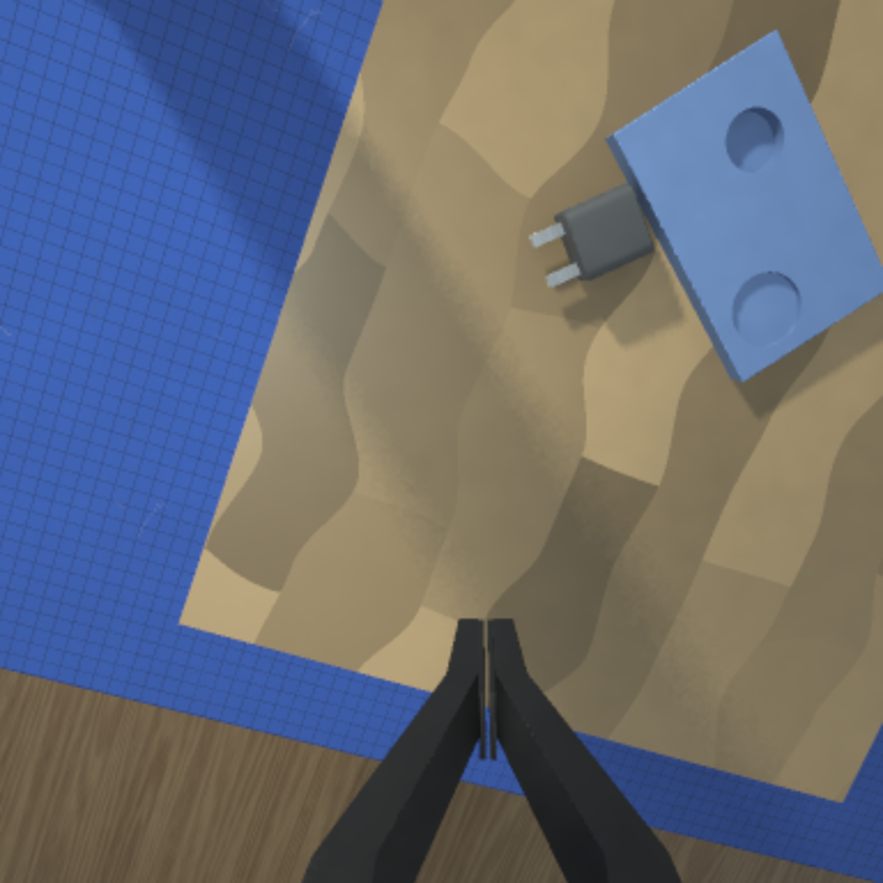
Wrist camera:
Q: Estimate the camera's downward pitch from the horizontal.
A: About 76°.
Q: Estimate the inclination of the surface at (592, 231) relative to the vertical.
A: About 90°.
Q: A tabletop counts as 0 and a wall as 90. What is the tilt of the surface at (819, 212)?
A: About 0°.
